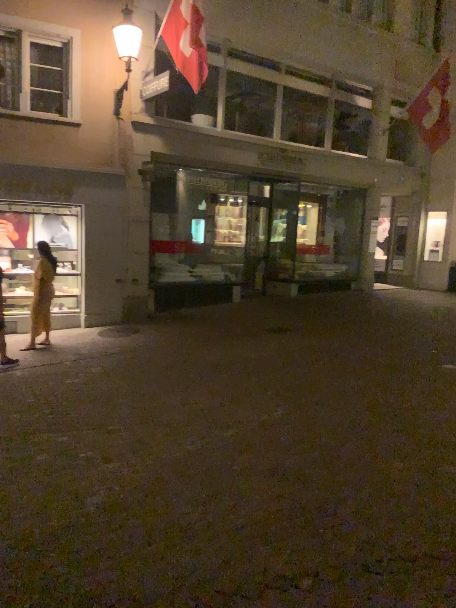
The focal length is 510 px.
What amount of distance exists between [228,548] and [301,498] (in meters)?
0.64

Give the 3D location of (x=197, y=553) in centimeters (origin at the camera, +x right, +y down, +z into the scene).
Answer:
(-15, 130, 256)

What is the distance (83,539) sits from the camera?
2.73m

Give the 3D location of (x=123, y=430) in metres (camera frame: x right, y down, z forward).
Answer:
(-0.88, 1.12, 4.28)

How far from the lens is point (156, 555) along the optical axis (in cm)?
256

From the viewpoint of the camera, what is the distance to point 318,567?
2.41 m

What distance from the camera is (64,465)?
3.65 metres

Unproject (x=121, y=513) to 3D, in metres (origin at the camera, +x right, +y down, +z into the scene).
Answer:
(-0.62, 1.27, 2.97)

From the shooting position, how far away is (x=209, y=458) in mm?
3660

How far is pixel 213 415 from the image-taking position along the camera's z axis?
4559 millimetres

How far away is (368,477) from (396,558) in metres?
0.83

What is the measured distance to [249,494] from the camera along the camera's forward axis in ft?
10.3

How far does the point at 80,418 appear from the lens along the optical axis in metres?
4.61

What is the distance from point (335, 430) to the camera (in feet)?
13.5

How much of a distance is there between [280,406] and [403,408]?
110 cm
